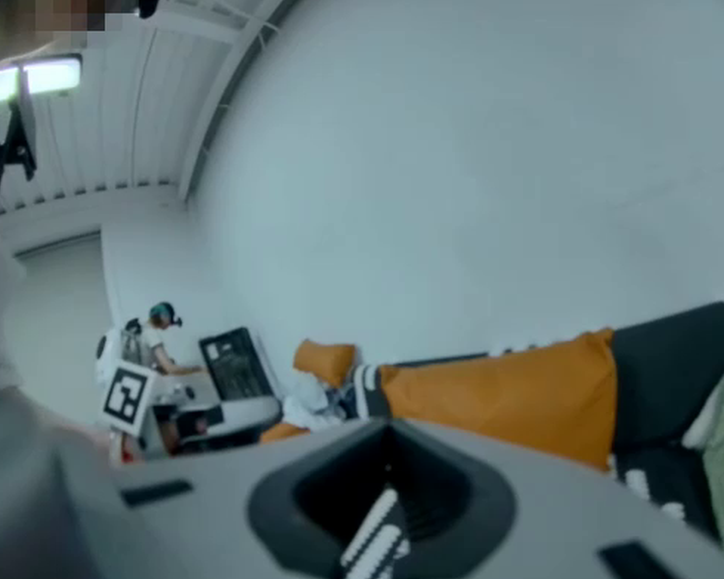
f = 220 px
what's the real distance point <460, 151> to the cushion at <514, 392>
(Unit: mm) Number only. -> 592
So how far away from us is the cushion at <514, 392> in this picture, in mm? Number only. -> 315
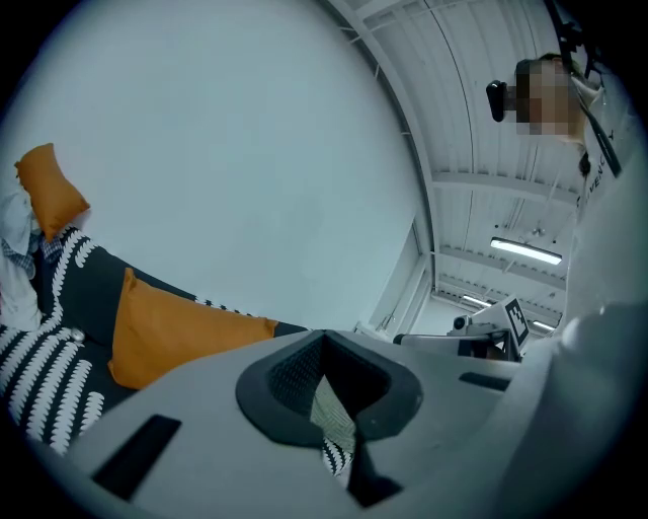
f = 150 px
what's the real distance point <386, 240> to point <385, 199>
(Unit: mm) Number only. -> 397
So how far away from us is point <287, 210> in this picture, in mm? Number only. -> 677
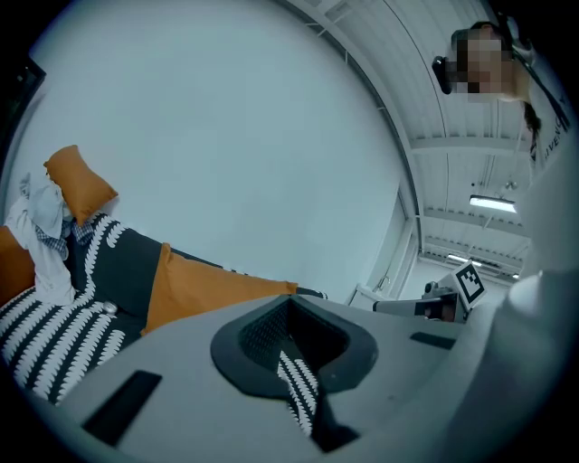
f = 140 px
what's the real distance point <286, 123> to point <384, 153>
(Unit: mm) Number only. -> 1276
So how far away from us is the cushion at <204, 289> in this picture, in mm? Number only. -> 296
